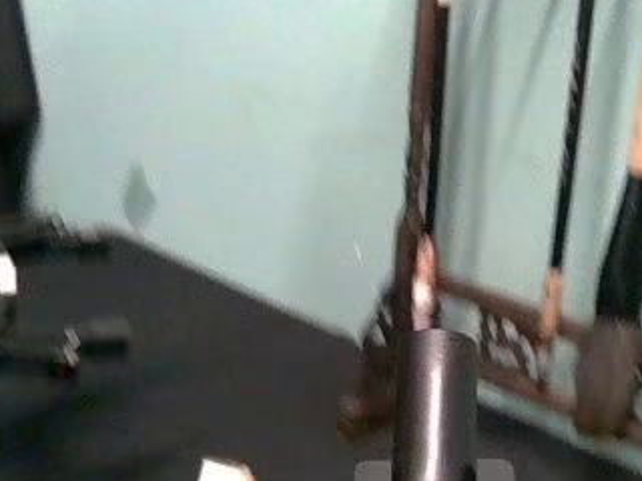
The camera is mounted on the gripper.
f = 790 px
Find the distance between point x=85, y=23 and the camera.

861 mm

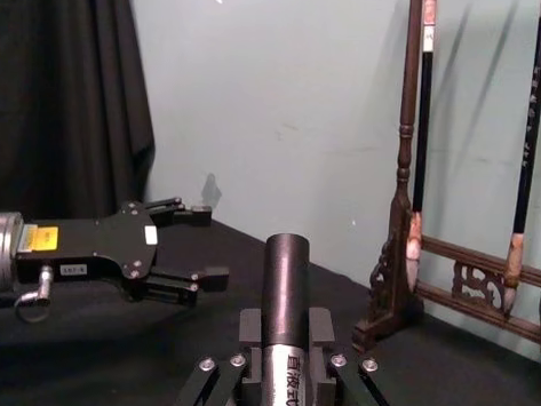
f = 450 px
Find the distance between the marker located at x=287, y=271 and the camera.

165 mm

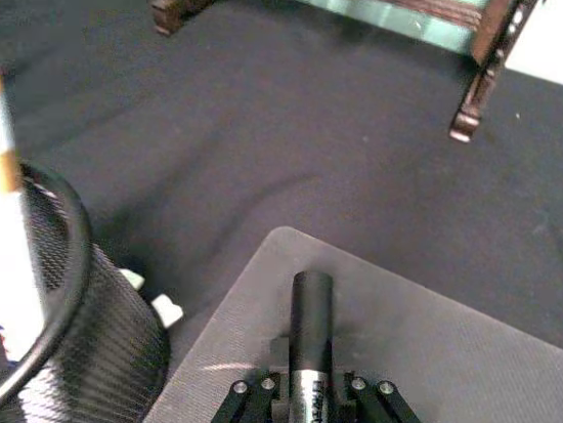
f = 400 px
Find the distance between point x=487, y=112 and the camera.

281 mm

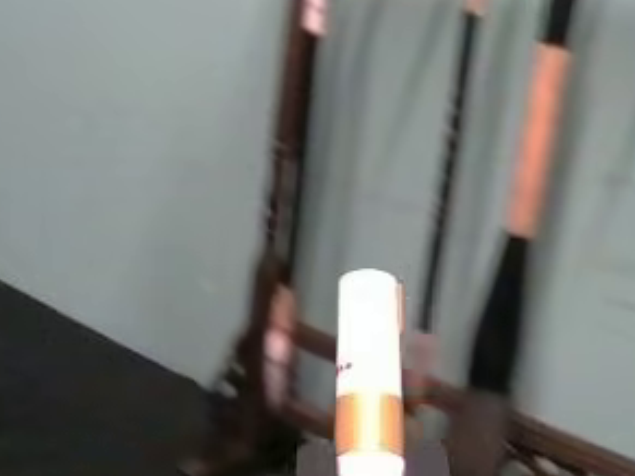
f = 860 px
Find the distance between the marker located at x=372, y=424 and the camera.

161 mm

